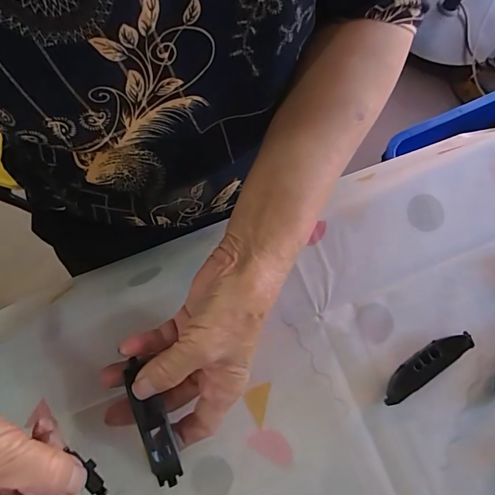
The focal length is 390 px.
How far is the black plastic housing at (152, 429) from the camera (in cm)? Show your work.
Edge pixels: (131, 357), (173, 486)
True size: about 9.0 cm
Size in pixels = sqrt((173 - 131)^2 + (486 - 357)^2) = 136 px
Depth = focal length * true size / size in pixels = 390 * 9.0 / 136 = 25.8 cm
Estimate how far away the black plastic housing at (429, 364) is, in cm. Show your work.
Edge pixels: (384, 401), (470, 334)
True size: about 8.3 cm
Size in pixels = sqrt((470 - 384)^2 + (401 - 334)^2) = 109 px
Depth = focal length * true size / size in pixels = 390 * 8.3 / 109 = 29.7 cm
